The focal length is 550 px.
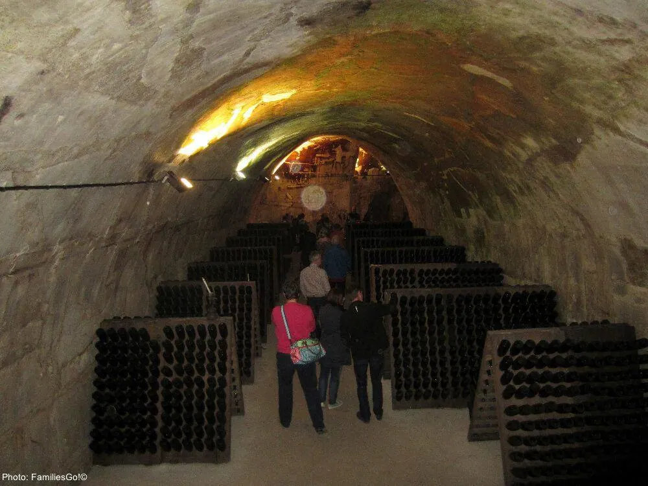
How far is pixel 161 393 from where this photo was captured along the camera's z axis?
4.55 meters

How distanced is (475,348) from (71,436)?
3.65 meters

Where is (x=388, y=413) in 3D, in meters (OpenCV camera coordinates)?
(0.64, 1.68, 5.45)

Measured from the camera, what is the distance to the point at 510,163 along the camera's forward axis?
241 inches

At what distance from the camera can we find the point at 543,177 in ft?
18.0

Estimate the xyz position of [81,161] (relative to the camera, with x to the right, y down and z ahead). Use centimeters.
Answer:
(-147, -49, 336)

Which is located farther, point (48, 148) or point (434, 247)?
point (434, 247)

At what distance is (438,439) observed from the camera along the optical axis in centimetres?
484

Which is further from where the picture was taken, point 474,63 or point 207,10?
point 474,63

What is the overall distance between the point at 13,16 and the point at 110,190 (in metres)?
2.40

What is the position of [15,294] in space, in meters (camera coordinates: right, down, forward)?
(-1.86, 0.31, 3.33)

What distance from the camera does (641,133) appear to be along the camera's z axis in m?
3.51

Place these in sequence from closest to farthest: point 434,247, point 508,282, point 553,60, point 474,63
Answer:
point 553,60 < point 474,63 < point 508,282 < point 434,247

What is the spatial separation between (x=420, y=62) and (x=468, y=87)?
1.92 ft

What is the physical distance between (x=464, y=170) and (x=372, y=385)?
4.16 metres

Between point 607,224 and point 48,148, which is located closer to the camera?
point 48,148

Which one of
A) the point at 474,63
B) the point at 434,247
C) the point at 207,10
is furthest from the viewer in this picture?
the point at 434,247

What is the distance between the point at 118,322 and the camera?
467 centimetres

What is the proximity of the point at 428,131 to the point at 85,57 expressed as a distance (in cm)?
606

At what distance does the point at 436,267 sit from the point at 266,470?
3786 millimetres

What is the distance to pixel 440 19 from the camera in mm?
3445

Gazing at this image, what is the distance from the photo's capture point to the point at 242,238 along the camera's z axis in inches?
443

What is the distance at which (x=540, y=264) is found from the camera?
647cm
